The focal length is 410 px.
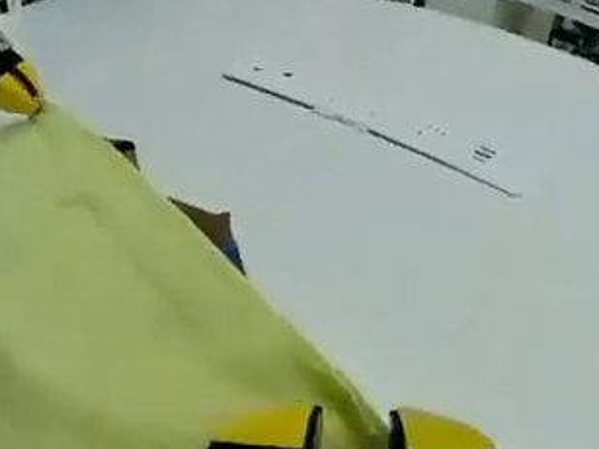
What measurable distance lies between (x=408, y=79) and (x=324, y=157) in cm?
18.9

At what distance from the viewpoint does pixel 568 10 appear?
1.64m

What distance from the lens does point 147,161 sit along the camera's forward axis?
25.2cm

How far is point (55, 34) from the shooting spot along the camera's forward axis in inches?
24.14

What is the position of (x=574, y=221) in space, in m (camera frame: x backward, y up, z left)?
(-0.212, 0.001, -0.167)

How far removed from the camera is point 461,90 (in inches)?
14.65

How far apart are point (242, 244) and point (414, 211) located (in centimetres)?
9.3

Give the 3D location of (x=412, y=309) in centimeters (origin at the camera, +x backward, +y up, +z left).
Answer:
(-16.4, -3.6, -4.6)

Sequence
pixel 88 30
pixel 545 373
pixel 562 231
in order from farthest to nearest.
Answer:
pixel 88 30, pixel 562 231, pixel 545 373

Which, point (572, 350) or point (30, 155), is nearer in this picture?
point (572, 350)

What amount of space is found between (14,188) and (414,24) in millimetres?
658

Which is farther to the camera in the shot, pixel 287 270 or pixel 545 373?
pixel 287 270

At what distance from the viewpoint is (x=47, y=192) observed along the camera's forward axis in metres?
0.22

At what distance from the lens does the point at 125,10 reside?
737 millimetres

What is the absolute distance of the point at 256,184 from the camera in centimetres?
23.3

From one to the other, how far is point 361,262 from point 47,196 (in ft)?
0.61

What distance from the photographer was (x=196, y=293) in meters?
0.16

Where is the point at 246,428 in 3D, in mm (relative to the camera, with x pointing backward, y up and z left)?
(-94, -51, 14)

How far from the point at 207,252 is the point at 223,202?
0.05m

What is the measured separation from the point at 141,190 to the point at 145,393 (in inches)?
4.68

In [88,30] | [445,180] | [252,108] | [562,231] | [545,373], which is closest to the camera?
[545,373]

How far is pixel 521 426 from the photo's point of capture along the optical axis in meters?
0.12

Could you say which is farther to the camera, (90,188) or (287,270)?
(90,188)
